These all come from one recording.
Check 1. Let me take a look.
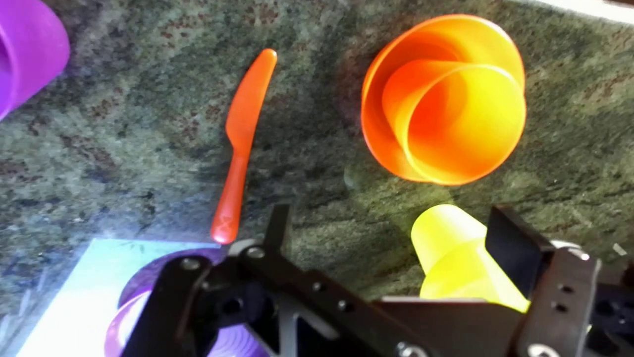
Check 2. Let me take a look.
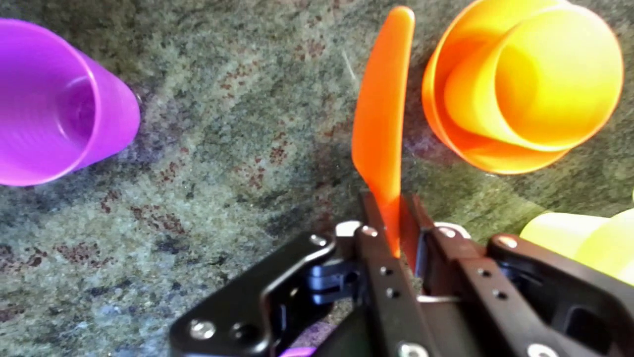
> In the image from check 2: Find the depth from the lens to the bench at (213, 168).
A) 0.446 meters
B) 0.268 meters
B) 0.268 meters
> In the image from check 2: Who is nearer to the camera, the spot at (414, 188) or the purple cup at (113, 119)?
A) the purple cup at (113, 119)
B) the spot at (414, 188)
A) the purple cup at (113, 119)
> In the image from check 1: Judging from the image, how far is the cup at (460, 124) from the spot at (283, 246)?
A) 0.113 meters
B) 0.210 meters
B) 0.210 meters
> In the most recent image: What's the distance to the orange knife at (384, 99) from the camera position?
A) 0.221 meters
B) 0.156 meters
B) 0.156 meters
